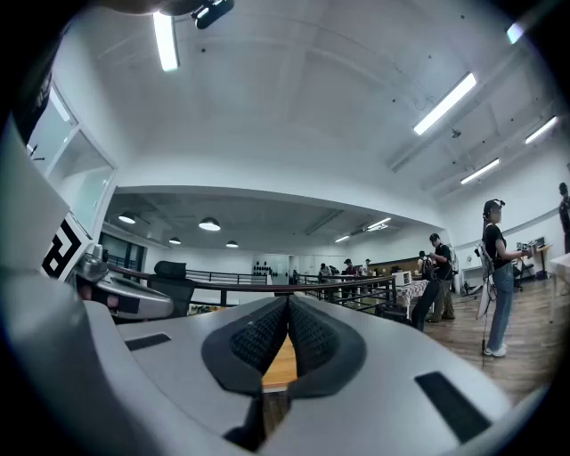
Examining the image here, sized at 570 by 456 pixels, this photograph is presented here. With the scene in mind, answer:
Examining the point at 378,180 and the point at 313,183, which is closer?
the point at 313,183

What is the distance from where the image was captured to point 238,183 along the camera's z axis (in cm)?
186.1

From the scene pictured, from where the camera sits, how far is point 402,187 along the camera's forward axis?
3.017 meters

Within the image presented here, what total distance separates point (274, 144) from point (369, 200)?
2127 millimetres

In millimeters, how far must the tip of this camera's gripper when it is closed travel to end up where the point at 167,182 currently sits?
2494

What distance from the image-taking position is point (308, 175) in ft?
7.354

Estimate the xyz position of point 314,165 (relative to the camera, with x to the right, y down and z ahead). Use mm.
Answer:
(486, -1227, 2364)

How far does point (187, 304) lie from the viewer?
1069mm

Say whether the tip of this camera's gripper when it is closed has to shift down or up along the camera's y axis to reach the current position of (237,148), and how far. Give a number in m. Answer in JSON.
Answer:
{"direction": "up", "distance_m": 1.479}

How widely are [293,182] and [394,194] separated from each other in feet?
8.682

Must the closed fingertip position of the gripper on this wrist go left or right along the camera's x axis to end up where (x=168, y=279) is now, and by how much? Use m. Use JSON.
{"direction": "left", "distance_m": 1.244}

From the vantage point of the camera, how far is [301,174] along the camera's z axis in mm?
2206

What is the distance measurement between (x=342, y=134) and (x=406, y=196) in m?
2.384

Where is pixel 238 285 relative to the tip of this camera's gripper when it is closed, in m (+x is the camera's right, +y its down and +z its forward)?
(-0.582, 0.587, 1.347)

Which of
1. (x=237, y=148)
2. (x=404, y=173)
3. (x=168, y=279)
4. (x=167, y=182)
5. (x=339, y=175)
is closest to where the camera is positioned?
(x=168, y=279)

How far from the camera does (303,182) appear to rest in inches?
84.96

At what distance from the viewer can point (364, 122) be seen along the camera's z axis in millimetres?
2222

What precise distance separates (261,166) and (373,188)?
238.1cm

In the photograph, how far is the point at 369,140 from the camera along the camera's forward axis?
103.16 inches

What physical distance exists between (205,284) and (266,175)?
1.738m

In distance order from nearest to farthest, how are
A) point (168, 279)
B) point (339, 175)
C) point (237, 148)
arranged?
point (168, 279), point (237, 148), point (339, 175)

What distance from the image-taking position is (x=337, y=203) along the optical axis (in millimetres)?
2237

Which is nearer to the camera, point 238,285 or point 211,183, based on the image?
point 238,285

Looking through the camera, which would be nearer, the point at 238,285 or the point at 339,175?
the point at 238,285

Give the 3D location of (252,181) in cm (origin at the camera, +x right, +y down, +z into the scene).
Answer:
(-54.8, -74.3, 192.6)

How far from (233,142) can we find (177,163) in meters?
1.020

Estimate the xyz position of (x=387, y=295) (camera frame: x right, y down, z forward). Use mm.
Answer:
(1884, 1234, 2088)
